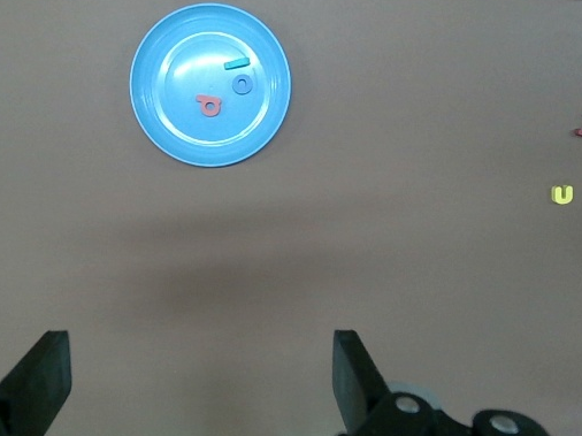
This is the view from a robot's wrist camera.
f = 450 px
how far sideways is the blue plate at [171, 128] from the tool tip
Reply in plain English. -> 6.6 cm to the left, roughly.
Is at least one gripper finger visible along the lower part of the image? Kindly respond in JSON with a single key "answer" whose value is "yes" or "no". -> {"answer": "yes"}
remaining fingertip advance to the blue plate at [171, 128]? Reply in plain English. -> Something like 41.3 cm.
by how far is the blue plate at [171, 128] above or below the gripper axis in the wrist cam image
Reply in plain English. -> Jog 8.2 cm up.
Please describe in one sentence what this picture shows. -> The picture shows a plain greyish-brown surface with a round blue plate holding a few small coloured pieces, a yellow U-shaped piece and a partly visible red object towards the right edge, and dark gripper fingers at the bottom.
